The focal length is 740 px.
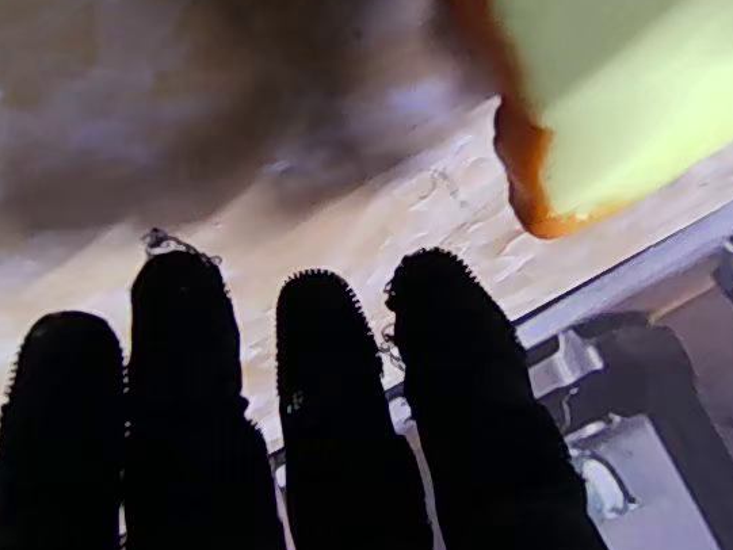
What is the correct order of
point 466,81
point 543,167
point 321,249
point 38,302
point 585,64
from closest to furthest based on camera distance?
point 585,64
point 543,167
point 466,81
point 38,302
point 321,249

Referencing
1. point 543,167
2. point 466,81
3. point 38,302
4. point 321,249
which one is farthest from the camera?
point 321,249

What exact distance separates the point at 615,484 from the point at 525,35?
0.813 ft

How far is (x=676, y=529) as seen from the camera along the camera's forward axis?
280mm

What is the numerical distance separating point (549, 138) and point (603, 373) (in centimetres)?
21.8

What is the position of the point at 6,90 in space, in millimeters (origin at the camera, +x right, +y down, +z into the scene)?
(-53, -28, 114)

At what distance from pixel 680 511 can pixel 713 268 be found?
9.7 cm

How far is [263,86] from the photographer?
0.431 feet

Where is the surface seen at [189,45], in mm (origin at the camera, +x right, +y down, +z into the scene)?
(-27, -36, 117)

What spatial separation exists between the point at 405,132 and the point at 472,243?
0.08m

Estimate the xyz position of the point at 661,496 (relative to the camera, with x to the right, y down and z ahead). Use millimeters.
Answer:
(116, 87, 286)

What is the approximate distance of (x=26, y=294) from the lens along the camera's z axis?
170 millimetres

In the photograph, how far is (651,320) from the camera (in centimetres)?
30.1

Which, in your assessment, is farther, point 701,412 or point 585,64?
point 701,412

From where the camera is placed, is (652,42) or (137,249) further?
(137,249)

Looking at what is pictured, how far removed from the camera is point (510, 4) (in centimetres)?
8.5

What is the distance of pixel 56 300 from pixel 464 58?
0.350 feet

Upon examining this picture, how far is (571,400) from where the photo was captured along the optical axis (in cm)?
31.1

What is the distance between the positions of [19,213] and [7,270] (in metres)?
0.02

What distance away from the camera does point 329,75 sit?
13.5cm

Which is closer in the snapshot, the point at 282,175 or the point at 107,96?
the point at 107,96

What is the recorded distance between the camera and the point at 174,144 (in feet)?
0.46

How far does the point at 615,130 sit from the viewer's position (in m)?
0.12
